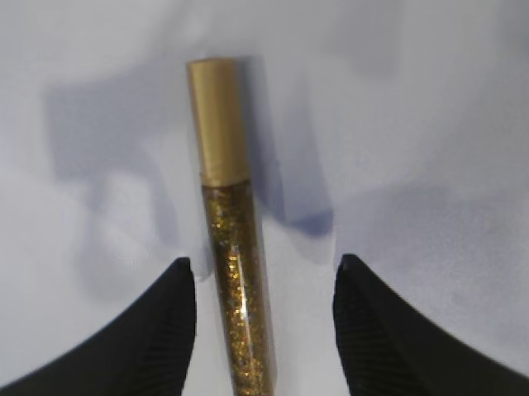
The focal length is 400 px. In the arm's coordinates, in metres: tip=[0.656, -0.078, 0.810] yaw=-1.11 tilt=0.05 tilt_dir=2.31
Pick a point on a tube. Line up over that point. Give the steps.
Tube: pixel (230, 248)
Going straight down, the gripper lands at: (262, 267)
Gap right in the image ≈ -0.009 m
Gap up in the image ≈ 0.009 m
Image right, in the arm's axes = (cos(yaw), sin(yaw)) = (cos(-1.11), sin(-1.11)) = (0.445, -0.896)
Image up, in the arm's axes = (-sin(yaw), cos(yaw)) = (0.896, 0.445)
Move = gap right × image right + gap up × image up = -0.009 × (0.445, -0.896) + 0.009 × (0.896, 0.445) = (0.004, 0.012) m
Goal = tip + move = (0.656, -0.078) + (0.004, 0.012) = (0.660, -0.066) m
Length of the move = √(0.004² + 0.012²) = 0.013 m
Lined up before the move (within 0.02 m)? 0.013 < 0.02, so yes
